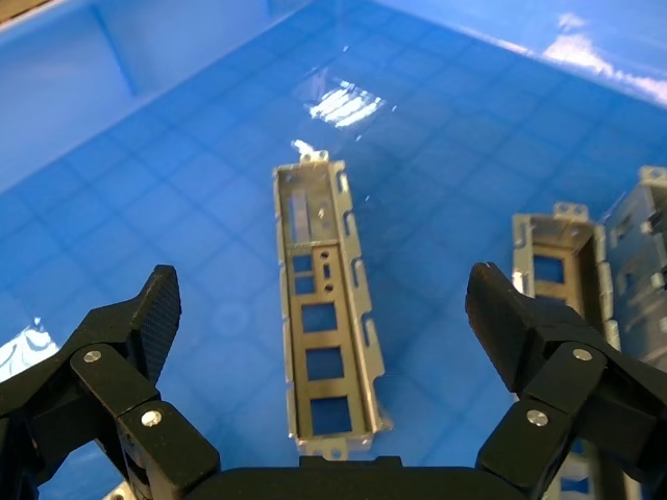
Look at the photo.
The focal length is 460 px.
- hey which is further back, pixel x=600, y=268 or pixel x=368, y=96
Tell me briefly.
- pixel x=368, y=96
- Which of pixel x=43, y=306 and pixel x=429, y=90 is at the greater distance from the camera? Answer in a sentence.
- Pixel x=429, y=90 lies farther out.
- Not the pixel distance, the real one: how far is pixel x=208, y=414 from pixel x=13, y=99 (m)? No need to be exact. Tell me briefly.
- Looks like 0.19 meters.
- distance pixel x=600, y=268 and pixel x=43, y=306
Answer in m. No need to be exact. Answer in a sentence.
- My estimate is 0.24 meters.
